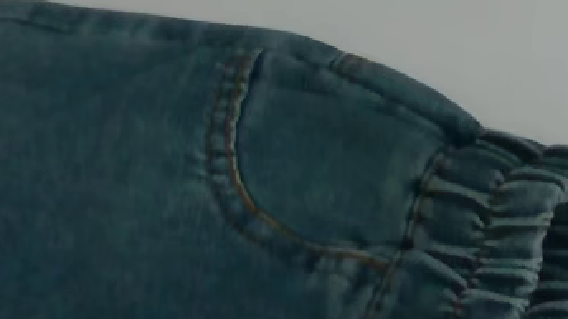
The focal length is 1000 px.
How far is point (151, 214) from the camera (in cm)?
33.0
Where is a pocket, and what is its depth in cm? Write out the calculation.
Position in the image: (317, 161)
Endpoints: (271, 248), (347, 77)
Size in pixels = sqrt((347 - 271)^2 + (248 - 77)^2) = 187 px
True size: about 6.4 cm
Depth = focal length * true size / size in pixels = 1000 * 6.4 / 187 = 34.2 cm
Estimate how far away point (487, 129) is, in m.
0.319
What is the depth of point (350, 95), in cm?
33.7
